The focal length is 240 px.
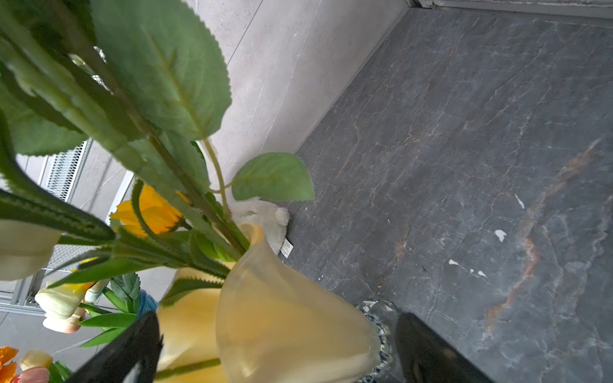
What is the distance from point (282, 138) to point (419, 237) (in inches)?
14.84

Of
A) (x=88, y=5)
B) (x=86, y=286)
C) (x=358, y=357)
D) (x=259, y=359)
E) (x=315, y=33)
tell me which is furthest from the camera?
(x=315, y=33)

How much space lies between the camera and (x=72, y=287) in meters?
0.25

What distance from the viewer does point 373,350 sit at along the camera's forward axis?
23.9 cm

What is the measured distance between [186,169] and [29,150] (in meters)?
0.06

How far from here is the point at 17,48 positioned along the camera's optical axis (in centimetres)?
6.2

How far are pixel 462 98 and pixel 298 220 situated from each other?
1.025ft

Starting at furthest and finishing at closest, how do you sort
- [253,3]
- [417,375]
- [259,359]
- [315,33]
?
[315,33] → [253,3] → [259,359] → [417,375]

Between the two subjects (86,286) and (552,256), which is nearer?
(552,256)

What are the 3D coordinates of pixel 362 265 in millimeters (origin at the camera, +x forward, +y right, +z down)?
(342, 74, 95)

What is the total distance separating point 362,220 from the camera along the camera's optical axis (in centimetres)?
36.8

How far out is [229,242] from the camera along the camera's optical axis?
13.1cm

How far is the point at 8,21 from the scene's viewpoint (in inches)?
2.31

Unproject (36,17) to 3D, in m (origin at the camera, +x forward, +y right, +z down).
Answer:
(0.064, -0.083, -0.050)

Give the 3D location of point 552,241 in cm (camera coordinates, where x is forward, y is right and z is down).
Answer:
(22.3, 20.2, 3.8)

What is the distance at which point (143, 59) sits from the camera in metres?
0.08

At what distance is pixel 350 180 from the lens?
41.7 cm

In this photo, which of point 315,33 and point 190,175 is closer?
point 190,175

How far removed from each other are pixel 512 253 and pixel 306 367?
0.681 feet

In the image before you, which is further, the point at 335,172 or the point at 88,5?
the point at 335,172

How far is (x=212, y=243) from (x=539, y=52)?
1.233 ft

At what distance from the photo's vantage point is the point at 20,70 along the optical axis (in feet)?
0.20

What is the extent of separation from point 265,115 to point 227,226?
449mm
